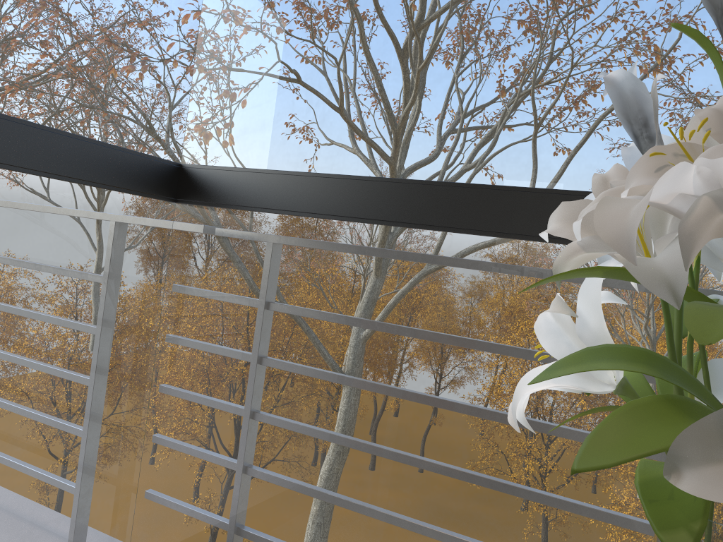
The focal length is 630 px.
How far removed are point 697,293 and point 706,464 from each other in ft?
0.49

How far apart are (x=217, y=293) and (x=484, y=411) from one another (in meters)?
2.89

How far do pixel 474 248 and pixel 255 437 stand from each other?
296 inches

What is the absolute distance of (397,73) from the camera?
3613mm

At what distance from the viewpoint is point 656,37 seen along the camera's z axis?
2.92 m

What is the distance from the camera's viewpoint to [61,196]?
3.56 metres

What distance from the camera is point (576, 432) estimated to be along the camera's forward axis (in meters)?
4.57

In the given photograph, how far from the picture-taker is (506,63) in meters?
3.40

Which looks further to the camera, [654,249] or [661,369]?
[654,249]

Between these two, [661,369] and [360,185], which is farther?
[360,185]

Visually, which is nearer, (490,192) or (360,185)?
(490,192)

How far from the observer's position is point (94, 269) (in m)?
29.9

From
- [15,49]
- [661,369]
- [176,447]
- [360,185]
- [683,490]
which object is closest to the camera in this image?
[683,490]

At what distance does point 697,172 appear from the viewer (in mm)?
449

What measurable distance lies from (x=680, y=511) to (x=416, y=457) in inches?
188

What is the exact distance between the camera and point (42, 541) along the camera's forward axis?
5.61 m

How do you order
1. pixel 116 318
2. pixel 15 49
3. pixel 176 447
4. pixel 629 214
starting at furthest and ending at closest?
pixel 116 318 → pixel 15 49 → pixel 176 447 → pixel 629 214

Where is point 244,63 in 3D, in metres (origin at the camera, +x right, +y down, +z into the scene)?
(-0.74, -1.27, 3.97)

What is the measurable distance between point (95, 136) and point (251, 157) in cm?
93

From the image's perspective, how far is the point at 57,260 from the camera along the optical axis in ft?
11.7

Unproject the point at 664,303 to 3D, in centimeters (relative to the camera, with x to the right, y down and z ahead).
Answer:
(28, 4, 58)

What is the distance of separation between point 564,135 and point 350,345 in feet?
36.8

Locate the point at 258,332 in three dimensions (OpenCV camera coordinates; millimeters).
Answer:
(-998, 656, 6039)
